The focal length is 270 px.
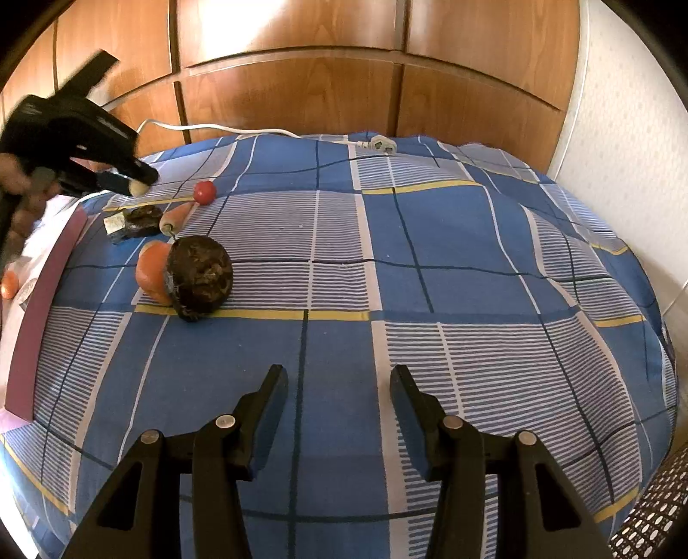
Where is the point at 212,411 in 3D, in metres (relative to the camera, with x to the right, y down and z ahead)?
(-0.062, 0.055, 0.112)

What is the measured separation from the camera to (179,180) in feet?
0.916

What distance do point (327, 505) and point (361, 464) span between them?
2.4 cm

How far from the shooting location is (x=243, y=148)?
31.7 centimetres

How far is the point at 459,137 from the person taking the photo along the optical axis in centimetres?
39.8

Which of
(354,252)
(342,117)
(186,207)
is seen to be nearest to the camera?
(354,252)

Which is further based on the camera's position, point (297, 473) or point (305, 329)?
point (305, 329)

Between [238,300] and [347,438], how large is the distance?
105 millimetres

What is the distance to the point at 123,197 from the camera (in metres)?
0.259

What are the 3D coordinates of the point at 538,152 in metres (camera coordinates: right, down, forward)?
(0.440, -0.325, 0.387)

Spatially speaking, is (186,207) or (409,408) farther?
(186,207)

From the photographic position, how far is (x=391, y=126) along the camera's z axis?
39.4 cm

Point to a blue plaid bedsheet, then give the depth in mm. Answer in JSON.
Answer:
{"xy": [430, 267], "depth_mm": 186}

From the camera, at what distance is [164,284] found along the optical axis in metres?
0.132

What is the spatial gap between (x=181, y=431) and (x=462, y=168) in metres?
0.426

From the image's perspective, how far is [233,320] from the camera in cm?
14.9

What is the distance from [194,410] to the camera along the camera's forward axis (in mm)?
110

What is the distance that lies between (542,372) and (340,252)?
166 mm
